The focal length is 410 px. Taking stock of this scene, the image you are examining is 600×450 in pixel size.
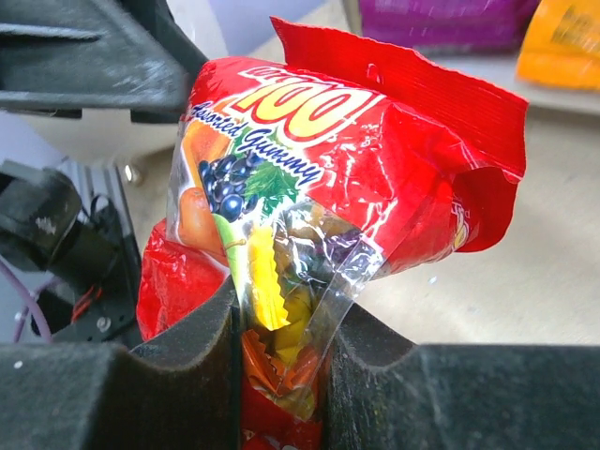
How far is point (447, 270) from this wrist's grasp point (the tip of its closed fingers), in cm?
21.0

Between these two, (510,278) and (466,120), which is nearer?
(466,120)

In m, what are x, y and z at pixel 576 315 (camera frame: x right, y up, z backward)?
(0.181, -0.059, -0.270)

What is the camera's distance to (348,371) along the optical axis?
0.062 m

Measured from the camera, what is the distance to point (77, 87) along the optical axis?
0.137 metres

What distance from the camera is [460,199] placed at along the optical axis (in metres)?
0.116

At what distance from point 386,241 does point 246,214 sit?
37 mm

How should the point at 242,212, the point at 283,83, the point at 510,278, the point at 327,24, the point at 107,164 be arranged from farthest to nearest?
the point at 327,24
the point at 107,164
the point at 510,278
the point at 283,83
the point at 242,212

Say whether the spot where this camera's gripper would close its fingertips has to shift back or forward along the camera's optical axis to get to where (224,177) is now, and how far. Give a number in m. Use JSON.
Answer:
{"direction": "back", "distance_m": 0.032}

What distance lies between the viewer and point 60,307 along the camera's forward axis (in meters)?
0.447

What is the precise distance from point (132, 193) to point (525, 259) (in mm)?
463

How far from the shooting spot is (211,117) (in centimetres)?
13.4

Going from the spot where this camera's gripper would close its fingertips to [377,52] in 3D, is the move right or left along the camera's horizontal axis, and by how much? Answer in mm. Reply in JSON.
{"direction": "right", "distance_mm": 30}

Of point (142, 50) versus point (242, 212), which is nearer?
point (242, 212)

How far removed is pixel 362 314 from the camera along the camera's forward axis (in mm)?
97

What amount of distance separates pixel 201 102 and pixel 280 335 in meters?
0.088

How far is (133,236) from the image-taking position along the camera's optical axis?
486mm

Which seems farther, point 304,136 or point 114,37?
point 114,37

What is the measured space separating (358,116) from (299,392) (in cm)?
7.1

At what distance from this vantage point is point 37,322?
437mm

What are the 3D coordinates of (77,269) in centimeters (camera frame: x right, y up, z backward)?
(-23.2, -4.6, -41.3)

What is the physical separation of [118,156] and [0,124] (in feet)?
0.724

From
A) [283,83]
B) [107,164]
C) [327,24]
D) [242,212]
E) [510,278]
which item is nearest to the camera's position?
[242,212]

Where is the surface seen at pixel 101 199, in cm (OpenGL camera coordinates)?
(-27.6, 3.6, -55.5)

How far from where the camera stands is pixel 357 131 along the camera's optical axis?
4.19 inches

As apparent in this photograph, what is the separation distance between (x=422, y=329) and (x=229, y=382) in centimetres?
24.6

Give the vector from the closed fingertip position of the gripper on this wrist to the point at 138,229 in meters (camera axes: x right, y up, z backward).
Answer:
(-0.192, 0.013, -0.343)
